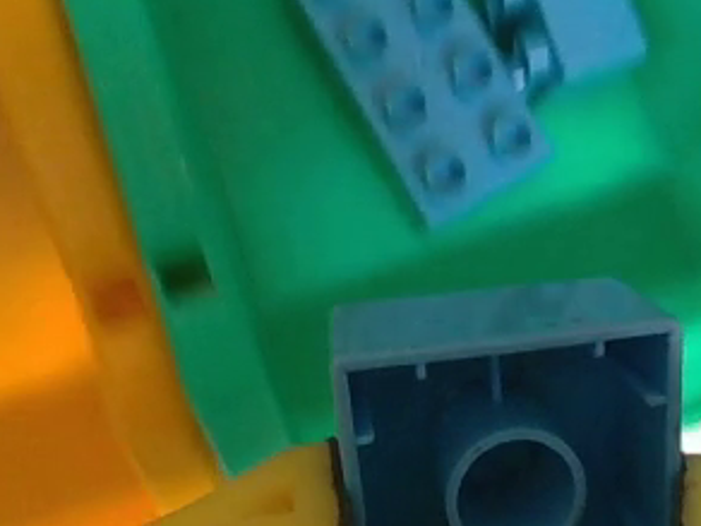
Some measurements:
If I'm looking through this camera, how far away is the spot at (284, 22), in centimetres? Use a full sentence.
The range from the camera to the spot at (284, 22) is 21.2 cm.
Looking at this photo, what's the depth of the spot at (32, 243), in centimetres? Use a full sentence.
The spot at (32, 243) has a depth from the camera of 20.8 cm.
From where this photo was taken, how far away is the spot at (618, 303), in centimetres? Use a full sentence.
The range from the camera to the spot at (618, 303) is 8.0 cm.
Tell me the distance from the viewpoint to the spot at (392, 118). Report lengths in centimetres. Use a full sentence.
The depth of the spot at (392, 118) is 19.2 cm.
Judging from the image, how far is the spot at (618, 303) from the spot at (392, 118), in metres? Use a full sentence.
The spot at (618, 303) and the spot at (392, 118) are 0.117 m apart.
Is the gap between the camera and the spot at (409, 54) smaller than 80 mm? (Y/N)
N
